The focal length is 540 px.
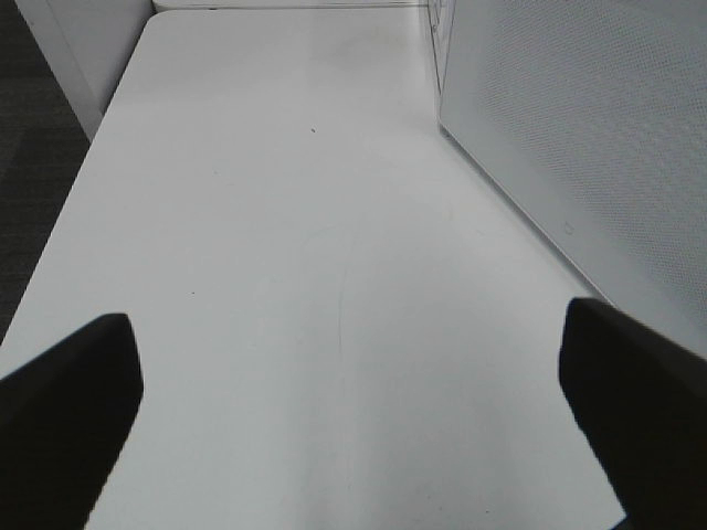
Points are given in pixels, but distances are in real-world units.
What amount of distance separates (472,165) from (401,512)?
308 mm

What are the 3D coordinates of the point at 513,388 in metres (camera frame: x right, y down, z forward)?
(0.110, 0.101, 0.374)

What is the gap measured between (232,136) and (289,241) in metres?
0.15

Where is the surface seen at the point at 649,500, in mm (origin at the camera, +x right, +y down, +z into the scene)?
(50, 44, 93)

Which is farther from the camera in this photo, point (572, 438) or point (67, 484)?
point (572, 438)

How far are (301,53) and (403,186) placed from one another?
0.24 metres

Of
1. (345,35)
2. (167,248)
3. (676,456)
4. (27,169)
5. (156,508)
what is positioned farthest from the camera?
(27,169)

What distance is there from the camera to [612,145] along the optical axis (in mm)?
344

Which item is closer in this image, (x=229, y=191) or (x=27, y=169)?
(x=229, y=191)

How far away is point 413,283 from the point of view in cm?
42.8

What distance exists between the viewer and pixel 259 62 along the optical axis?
61.8 cm

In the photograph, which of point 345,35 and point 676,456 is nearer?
point 676,456

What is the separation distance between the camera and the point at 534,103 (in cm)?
39.7

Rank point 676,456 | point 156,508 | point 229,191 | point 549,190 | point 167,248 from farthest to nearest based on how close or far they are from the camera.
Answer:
point 229,191 → point 167,248 → point 549,190 → point 156,508 → point 676,456

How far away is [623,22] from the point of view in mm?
307

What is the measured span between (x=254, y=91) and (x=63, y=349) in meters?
0.52

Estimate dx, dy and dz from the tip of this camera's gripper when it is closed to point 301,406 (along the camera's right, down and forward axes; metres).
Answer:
(-0.034, 0.080, 0.246)

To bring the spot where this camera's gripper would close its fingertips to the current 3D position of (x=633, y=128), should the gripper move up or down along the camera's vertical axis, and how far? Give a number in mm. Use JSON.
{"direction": "up", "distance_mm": 98}

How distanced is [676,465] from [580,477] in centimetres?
29.0

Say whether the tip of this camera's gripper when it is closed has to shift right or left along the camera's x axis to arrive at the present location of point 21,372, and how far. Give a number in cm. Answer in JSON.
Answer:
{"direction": "left", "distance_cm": 5.5}

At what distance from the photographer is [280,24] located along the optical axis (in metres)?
0.67

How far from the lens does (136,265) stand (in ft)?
1.45

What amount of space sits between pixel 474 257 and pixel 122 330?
0.36 m

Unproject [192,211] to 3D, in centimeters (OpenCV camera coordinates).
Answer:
(-13.9, -2.6, 47.9)

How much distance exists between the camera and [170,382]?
0.38 m

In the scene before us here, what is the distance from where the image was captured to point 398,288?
425 millimetres

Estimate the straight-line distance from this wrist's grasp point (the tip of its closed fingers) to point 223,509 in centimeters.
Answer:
25.6
